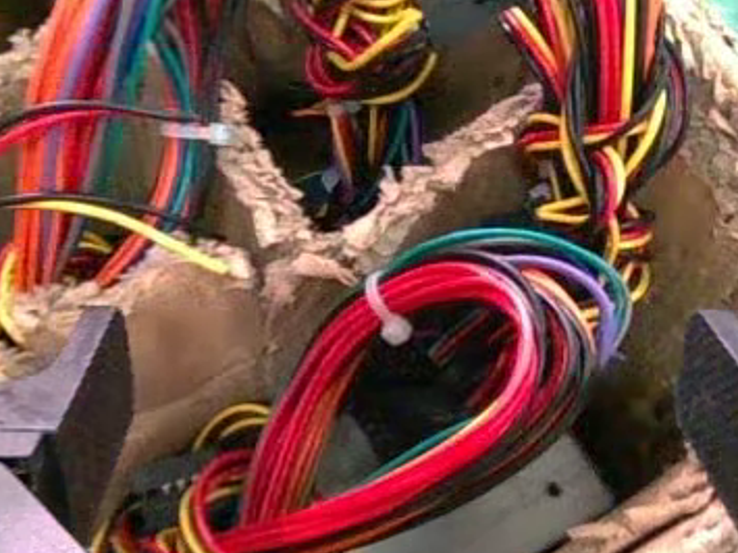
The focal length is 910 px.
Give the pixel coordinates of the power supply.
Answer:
[475, 527]

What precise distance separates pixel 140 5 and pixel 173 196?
46mm

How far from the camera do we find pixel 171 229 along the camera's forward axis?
0.181 metres

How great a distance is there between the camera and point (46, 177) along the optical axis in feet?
0.545

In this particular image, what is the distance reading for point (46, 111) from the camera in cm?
15.4

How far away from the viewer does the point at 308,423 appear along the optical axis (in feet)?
0.612

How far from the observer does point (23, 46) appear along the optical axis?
0.203 m

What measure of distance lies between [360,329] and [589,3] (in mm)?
76

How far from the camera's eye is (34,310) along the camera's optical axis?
174 millimetres

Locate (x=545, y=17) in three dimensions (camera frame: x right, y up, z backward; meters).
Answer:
(0.033, 0.049, -0.172)

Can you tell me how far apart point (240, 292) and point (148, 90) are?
0.148 feet

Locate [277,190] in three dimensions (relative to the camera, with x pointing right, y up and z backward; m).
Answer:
(-0.019, 0.018, -0.190)

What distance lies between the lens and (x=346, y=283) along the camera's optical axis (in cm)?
18.8

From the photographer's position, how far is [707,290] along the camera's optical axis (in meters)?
0.205

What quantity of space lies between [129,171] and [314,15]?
2.05 inches
